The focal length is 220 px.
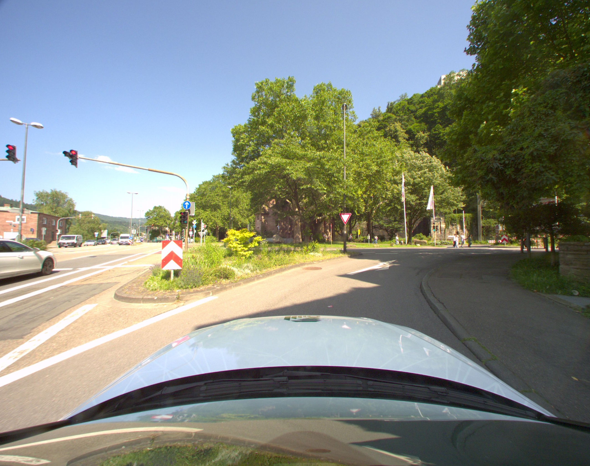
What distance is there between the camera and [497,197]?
6.09 m

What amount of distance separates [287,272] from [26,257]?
30.0 ft

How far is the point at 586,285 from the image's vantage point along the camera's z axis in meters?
4.53

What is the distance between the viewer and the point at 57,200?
61.7 meters

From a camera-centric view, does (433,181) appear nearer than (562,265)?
No

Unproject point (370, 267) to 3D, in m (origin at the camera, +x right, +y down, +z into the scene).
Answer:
(3.05, 1.51, 9.41)

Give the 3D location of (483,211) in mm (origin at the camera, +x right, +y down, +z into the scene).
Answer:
(4879, -531, 5856)

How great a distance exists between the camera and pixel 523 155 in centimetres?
502

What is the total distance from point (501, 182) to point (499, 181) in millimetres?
268

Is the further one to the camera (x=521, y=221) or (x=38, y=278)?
(x=38, y=278)

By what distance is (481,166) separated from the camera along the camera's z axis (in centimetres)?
589

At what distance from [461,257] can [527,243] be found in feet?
13.5

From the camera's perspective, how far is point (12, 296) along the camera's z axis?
5.67 m

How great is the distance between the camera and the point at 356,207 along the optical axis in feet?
124

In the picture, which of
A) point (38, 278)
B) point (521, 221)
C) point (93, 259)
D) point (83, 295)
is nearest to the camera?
point (83, 295)

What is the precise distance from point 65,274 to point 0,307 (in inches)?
202

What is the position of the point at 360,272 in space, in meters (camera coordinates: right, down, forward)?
(2.31, 1.52, 8.26)

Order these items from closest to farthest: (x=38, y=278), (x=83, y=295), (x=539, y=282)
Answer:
(x=539, y=282) < (x=83, y=295) < (x=38, y=278)

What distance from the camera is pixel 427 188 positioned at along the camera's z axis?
38778mm

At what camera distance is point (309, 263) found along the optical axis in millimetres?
10501

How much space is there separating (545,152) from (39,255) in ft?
53.8

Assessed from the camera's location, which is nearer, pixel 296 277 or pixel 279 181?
pixel 296 277

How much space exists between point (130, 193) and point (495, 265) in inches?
2090
